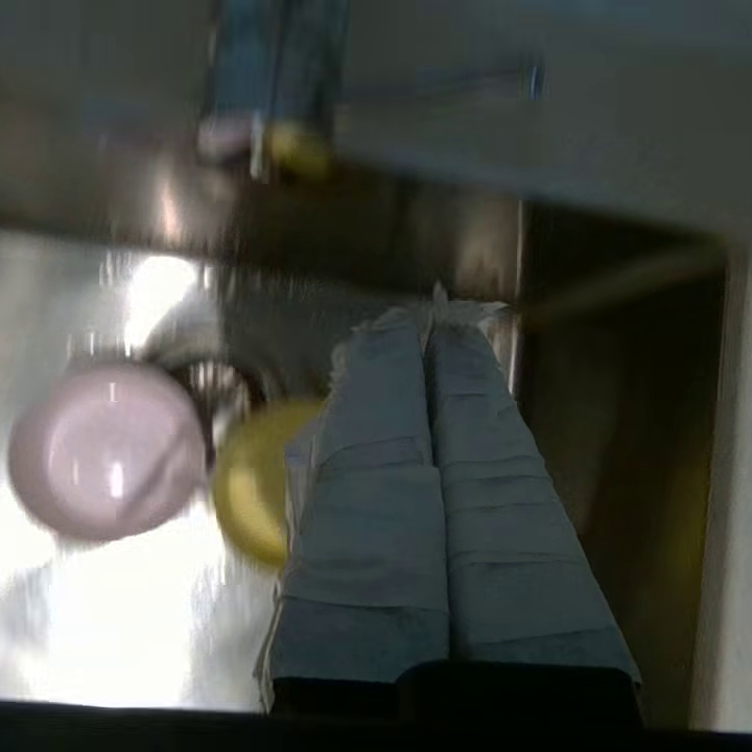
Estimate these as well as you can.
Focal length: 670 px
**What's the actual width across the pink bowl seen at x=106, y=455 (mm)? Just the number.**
130

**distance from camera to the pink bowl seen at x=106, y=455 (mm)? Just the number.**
460

